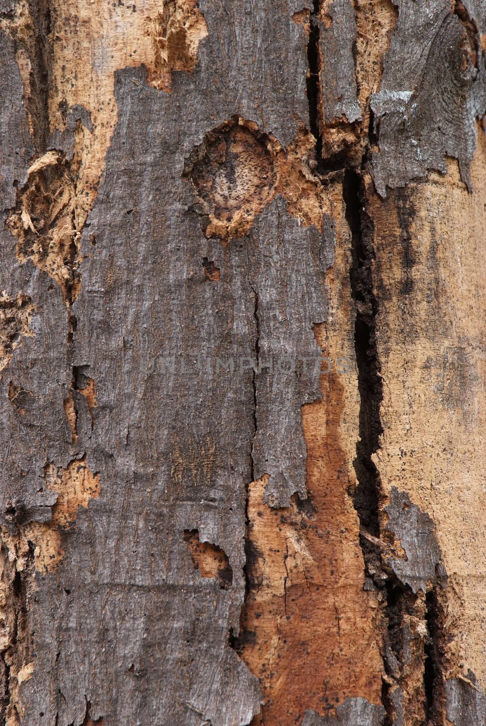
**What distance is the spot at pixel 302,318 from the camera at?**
Approximately 399 mm

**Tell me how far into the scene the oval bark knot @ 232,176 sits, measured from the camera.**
Approximately 409 mm

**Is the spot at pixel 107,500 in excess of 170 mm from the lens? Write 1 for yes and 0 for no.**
1

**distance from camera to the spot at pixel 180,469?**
Approximately 390 mm

